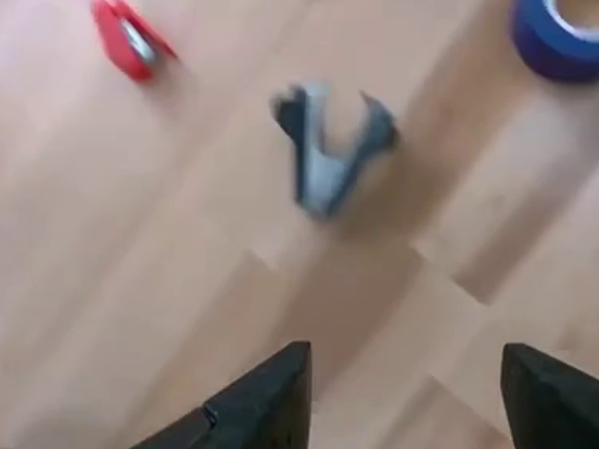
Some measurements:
If you extend the line from the small red stapler located at (129, 32) through the grey stapler remover located at (324, 177) beyond the grey stapler remover located at (324, 177), does it keep heading right or left horizontally?
Right.

Sweeping your gaze down the frame from its upper edge, which would you notice first, the small red stapler located at (129, 32) or the grey stapler remover located at (324, 177)?
The small red stapler.

Which way would a fan aimed from the grey stapler remover located at (324, 177) at the small red stapler located at (129, 32) push the air, right or left as seen by the camera?
Left.

